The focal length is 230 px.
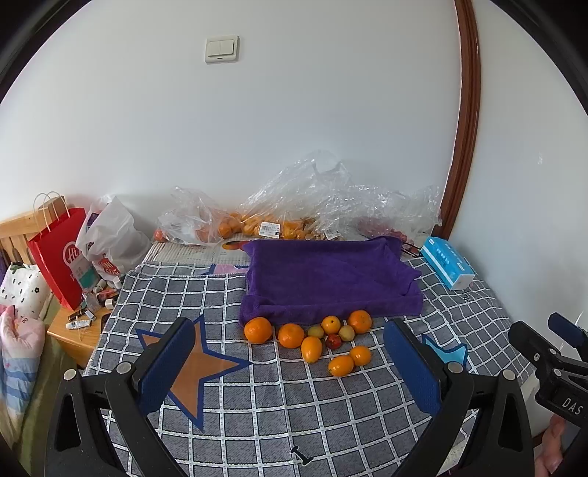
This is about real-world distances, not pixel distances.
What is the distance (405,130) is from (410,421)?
2.390ft

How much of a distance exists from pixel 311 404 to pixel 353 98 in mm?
693

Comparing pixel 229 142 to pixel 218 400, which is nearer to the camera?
pixel 218 400

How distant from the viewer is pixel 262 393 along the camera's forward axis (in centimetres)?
25.9

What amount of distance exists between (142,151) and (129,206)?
192mm

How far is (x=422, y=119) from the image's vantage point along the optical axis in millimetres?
533

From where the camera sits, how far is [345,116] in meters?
0.529

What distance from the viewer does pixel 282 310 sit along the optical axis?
355 mm

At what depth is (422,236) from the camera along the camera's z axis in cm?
69.2

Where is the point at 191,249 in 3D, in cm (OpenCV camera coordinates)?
(-24.7, -1.4, 52.7)

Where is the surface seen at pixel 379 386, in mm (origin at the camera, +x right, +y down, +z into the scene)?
(129, 190, 269)

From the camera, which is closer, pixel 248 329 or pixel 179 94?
pixel 248 329

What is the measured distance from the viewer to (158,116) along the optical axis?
1.519 feet

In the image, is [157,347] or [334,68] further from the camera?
[334,68]

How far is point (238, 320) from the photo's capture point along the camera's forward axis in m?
0.358

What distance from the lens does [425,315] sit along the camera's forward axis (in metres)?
0.396

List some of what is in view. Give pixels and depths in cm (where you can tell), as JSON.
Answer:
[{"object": "blue tissue pack", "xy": [447, 262], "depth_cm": 46.7}, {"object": "wooden side table", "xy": [74, 338]}, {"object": "red paper bag", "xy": [59, 253]}, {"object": "white bag", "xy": [107, 239], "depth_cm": 46.6}, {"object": "grey checked cloth", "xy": [279, 411], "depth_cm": 23.9}, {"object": "purple towel", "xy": [327, 279], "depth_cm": 47.1}]

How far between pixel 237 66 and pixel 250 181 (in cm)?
34.1
